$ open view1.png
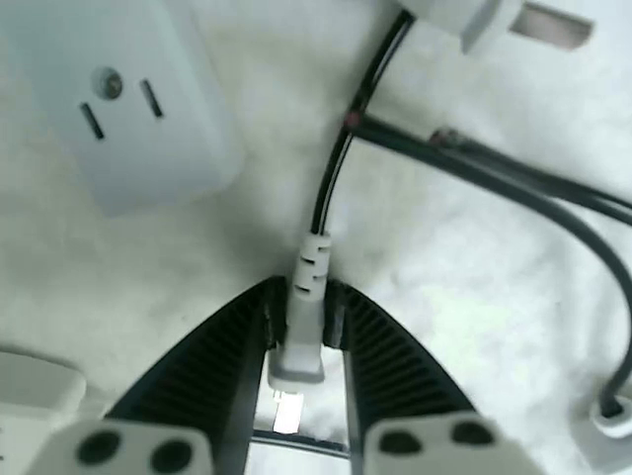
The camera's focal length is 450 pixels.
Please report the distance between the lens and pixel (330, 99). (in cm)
10.7 cm.
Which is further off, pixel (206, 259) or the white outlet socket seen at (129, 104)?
Pixel (206, 259).
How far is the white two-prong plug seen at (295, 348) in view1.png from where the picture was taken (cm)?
12.1 cm.
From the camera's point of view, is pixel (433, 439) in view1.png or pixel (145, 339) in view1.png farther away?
Pixel (145, 339) in view1.png.
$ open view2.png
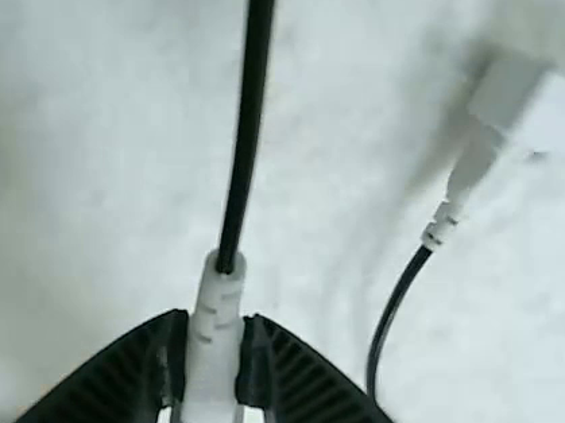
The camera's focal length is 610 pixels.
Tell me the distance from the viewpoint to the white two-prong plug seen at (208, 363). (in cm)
12.7 cm.
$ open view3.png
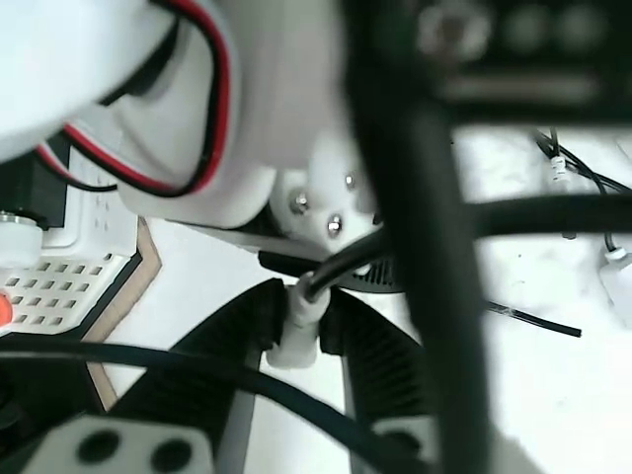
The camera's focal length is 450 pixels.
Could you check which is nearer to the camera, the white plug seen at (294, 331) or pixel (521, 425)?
The white plug seen at (294, 331).
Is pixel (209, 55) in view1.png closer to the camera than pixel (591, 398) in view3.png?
Yes.
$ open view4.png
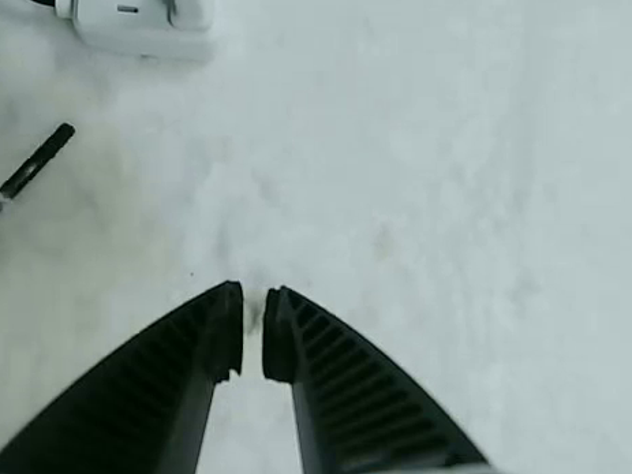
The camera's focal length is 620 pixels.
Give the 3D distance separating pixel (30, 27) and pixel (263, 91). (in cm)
8.6 cm.
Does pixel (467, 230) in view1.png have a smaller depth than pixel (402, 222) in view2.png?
Yes.
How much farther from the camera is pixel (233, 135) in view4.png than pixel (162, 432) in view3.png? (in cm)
14.1 cm.
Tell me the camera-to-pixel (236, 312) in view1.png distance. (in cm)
11.3 cm.
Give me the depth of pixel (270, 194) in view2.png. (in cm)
19.7 cm.
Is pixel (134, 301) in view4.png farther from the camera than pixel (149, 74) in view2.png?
Yes.
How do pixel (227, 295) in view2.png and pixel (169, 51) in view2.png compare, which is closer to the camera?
Pixel (227, 295) in view2.png.
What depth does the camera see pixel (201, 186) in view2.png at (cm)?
19.8 cm.
